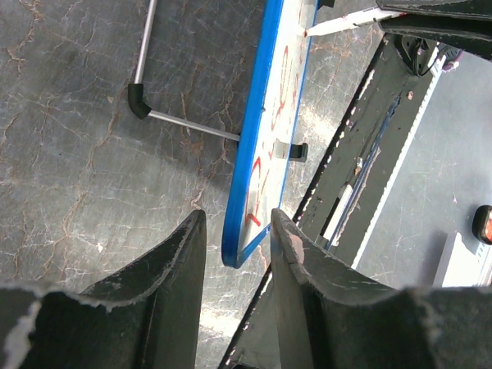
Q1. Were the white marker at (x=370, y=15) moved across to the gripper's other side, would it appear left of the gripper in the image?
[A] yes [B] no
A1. A

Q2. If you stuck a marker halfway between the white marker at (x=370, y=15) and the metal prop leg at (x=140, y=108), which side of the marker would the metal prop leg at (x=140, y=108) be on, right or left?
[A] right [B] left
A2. B

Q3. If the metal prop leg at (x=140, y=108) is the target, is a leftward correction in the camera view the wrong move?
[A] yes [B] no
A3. B

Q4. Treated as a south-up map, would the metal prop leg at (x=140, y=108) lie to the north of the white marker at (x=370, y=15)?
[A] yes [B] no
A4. A

